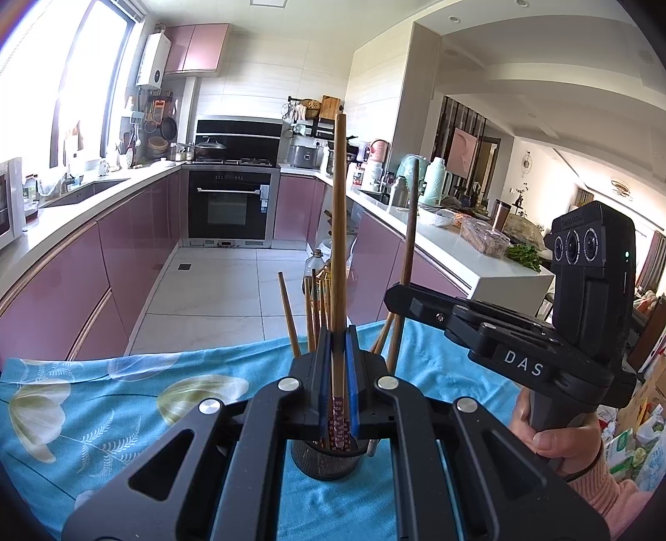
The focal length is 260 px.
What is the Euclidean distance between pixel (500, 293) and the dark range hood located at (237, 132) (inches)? Roughly 99.3 inches
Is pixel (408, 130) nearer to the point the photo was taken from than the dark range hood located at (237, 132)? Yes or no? Yes
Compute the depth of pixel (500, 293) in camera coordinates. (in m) Roughly 0.691 meters
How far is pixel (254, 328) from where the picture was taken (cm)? Roughly 143.2 centimeters
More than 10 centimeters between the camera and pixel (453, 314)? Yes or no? Yes
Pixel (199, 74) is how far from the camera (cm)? Roughly 170.1 centimeters
